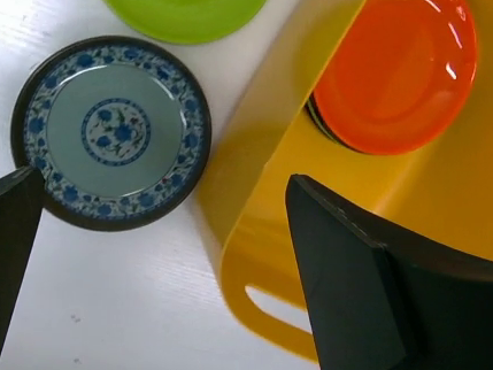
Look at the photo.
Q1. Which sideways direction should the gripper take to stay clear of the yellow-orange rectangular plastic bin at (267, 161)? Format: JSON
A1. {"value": "left"}

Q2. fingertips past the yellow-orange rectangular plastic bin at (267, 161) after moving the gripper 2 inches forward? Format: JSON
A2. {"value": false}

